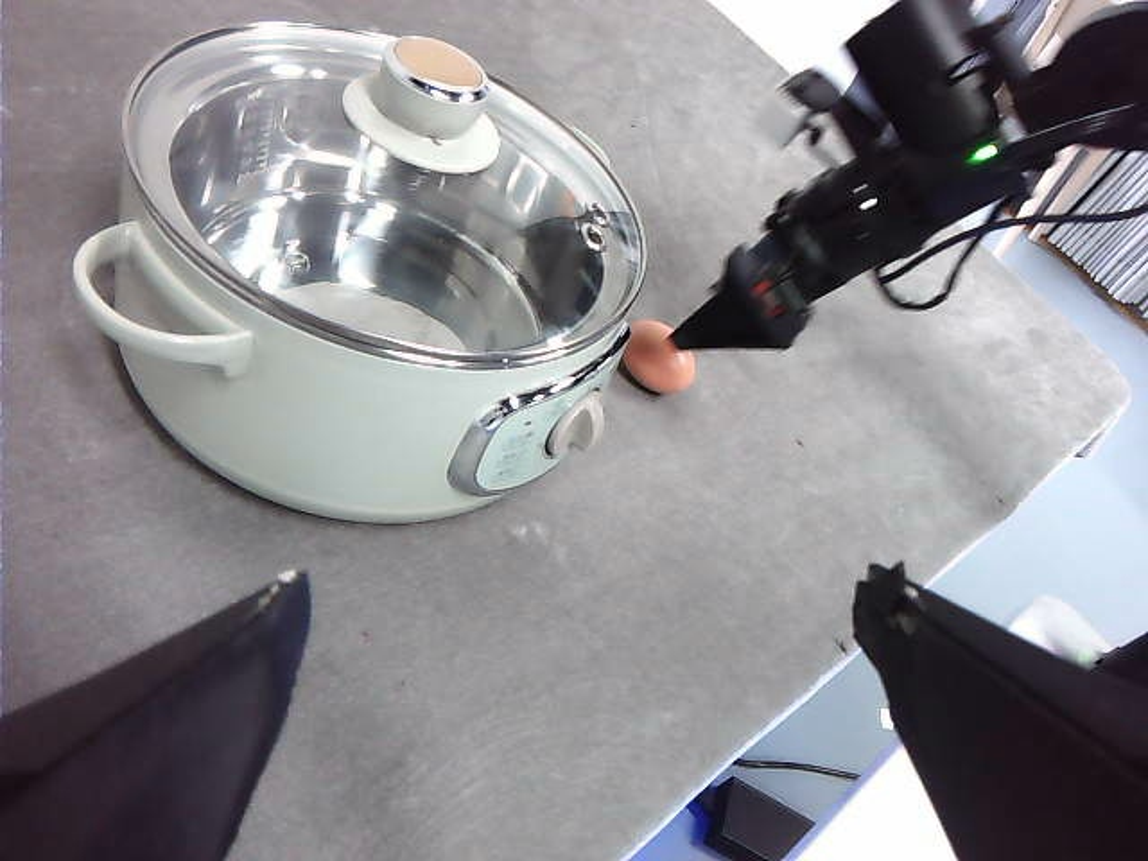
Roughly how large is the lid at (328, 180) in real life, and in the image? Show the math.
Physical size ~ 24.2 cm
Endpoints: (125, 140), (642, 243)
Size in pixels = sqrt((642 - 125)**2 + (243 - 140)**2) = 527 px
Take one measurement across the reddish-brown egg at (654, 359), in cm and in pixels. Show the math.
Physical size ~ 3.5 cm
Endpoints: (634, 377), (674, 343)
Size in pixels = sqrt((674 - 634)**2 + (377 - 343)**2) = 52 px
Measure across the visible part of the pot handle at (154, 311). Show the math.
Physical size ~ 6.7 cm
Endpoints: (82, 243), (210, 364)
Size in pixels = sqrt((210 - 82)**2 + (364 - 243)**2) = 176 px
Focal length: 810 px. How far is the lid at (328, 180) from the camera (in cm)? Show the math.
Distance from the camera = focal length * physical size / size in pixels = 810 * 24.2 / 527 = 37.2 cm
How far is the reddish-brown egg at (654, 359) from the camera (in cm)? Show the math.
Distance from the camera = focal length * physical size / size in pixels = 810 * 3.5 / 52 = 54.5 cm
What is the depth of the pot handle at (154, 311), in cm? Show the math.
Distance from the camera = focal length * physical size / size in pixels = 810 * 6.7 / 176 = 30.8 cm
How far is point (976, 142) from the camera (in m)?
0.393
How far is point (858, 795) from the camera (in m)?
0.421
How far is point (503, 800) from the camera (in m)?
0.356
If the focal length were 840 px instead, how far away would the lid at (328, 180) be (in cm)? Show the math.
Distance from the camera = focal length * physical size / size in pixels = 840 * 24.2 / 527 = 38.6 cm
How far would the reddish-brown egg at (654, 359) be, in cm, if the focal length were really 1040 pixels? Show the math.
Distance from the camera = focal length * physical size / size in pixels = 1040 * 3.5 / 52 = 70.0 cm
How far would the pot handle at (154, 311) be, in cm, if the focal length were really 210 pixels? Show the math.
Distance from the camera = focal length * physical size / size in pixels = 210 * 6.7 / 176 = 8.0 cm
